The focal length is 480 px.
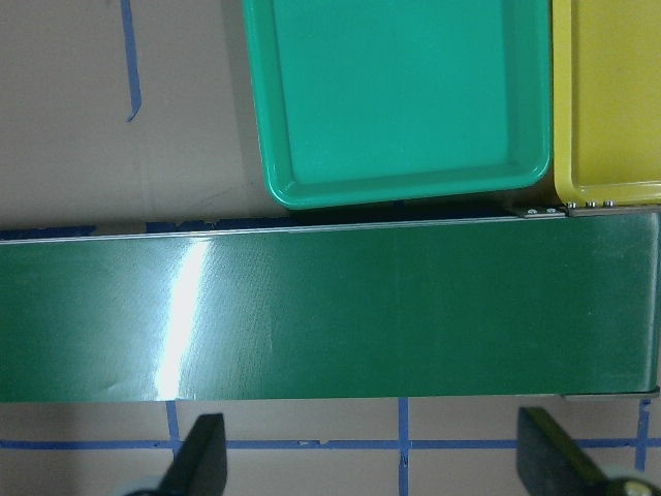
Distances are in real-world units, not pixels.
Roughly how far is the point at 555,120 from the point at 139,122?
0.375 metres

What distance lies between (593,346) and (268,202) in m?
0.310

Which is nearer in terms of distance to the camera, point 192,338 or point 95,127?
point 192,338

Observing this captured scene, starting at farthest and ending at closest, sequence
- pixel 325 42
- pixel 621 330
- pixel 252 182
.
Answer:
1. pixel 252 182
2. pixel 325 42
3. pixel 621 330

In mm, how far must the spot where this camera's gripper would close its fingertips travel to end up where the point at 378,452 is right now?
380

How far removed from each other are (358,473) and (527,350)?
0.770ft

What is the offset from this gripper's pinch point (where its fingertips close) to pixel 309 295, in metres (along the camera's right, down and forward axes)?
(-0.031, -0.018, 0.242)

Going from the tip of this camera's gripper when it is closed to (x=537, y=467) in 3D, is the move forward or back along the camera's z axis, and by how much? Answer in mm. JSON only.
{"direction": "back", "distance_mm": 29}

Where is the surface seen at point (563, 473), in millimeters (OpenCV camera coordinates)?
(56, 55, 116)

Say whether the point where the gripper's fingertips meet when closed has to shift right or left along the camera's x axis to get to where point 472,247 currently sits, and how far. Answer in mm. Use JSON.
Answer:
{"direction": "right", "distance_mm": 100}

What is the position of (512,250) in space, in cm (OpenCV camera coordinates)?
(14.3, 0.2, 38.1)

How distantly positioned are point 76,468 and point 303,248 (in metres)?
0.391

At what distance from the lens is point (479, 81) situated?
42.4 cm

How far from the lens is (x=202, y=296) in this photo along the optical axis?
1.345ft

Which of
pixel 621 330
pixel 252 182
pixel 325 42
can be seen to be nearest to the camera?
pixel 621 330

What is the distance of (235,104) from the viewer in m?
0.449

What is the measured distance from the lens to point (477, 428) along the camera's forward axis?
49.0cm

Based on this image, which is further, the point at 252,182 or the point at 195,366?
the point at 252,182

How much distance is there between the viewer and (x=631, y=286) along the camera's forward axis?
37.8 cm

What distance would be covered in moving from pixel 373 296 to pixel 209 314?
0.465ft

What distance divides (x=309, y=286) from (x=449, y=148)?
7.08 inches

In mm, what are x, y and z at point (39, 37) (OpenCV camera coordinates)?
(-278, -199, 452)

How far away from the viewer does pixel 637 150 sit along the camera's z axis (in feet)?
1.399

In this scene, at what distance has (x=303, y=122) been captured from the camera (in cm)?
44.2

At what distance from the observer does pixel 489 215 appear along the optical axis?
0.393m

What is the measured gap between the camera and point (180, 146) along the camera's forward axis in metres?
0.461
